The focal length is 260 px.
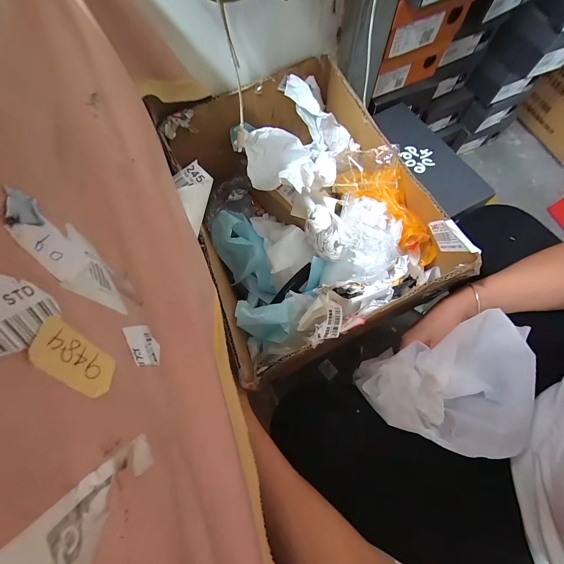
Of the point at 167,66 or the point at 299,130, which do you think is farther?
the point at 299,130

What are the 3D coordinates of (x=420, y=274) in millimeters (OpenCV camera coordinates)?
(230, -12, 437)

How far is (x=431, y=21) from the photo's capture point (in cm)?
48.6

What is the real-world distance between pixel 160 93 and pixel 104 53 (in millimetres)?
249

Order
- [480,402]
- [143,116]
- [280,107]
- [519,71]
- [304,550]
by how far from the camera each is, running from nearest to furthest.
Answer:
[143,116] → [304,550] → [480,402] → [280,107] → [519,71]

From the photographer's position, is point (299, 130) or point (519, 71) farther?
point (519, 71)

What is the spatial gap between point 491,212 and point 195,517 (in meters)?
0.581

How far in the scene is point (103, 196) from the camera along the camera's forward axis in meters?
0.145

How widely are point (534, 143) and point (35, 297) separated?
4.405 feet

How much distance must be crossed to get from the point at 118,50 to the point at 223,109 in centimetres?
16.3

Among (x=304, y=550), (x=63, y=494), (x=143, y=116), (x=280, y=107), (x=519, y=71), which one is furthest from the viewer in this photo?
(x=519, y=71)

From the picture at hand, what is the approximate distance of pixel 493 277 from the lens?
377 millimetres

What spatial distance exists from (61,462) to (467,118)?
109.4cm

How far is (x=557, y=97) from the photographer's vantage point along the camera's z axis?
0.846 metres

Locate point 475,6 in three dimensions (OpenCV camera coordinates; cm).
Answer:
(36.7, -52.2, 50.0)

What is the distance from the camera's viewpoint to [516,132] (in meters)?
0.921

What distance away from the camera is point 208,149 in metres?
0.499

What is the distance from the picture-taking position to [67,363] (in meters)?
0.072

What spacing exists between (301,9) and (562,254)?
0.499m

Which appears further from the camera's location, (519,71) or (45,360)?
(519,71)

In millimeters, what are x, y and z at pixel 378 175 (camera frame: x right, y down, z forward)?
(149, -164, 408)

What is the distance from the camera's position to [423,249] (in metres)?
0.430

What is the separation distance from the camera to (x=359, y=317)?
12.63 inches
